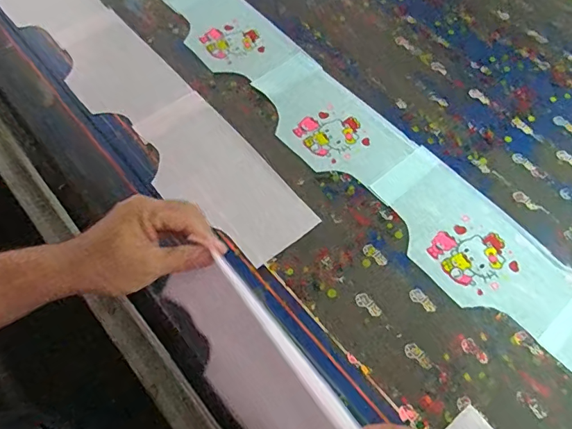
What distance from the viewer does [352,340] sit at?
48.7 cm

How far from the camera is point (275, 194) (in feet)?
1.909

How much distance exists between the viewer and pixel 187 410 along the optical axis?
1.551 feet

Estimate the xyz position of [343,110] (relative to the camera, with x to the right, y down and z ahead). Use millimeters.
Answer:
(85, -152, 641)

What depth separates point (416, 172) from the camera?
0.583 metres

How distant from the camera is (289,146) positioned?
0.619 m

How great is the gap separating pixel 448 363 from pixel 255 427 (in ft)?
0.708

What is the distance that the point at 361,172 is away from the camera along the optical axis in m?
0.591

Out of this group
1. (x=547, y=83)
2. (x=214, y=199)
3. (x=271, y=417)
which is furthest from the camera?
(x=547, y=83)

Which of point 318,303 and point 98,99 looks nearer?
point 318,303

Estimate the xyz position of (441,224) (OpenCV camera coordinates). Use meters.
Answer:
(0.196, 0.013, 0.547)

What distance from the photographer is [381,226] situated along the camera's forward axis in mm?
552

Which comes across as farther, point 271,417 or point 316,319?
point 316,319

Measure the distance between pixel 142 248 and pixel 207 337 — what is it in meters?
0.125

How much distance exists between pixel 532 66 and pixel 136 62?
2.072 ft

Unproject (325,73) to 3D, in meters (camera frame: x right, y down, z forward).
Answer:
(0.061, -0.216, 0.676)

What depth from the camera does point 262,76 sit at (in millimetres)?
680

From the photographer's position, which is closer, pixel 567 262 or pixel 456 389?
pixel 456 389

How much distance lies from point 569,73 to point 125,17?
2.372 ft

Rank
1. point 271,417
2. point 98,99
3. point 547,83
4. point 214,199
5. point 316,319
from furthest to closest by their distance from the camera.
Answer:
point 98,99 → point 547,83 → point 214,199 → point 316,319 → point 271,417

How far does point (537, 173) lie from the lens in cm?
57.8

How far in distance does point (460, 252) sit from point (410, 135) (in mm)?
185

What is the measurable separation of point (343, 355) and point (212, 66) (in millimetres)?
471
